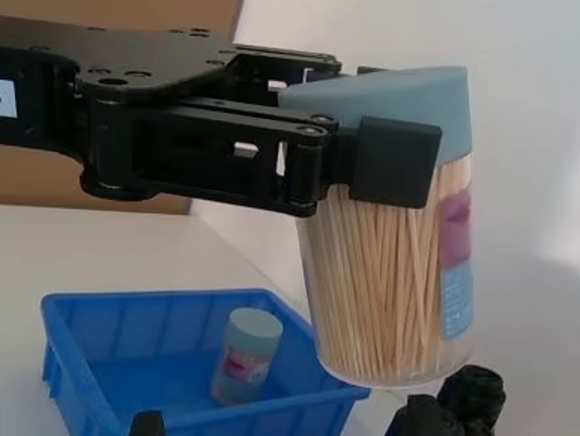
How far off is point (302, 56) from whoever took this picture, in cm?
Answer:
19.5
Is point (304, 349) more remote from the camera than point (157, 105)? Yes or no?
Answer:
Yes
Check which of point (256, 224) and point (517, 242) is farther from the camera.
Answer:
point (256, 224)
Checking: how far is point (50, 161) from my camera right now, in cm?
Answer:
81.2
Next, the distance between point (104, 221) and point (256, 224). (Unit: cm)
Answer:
21.8
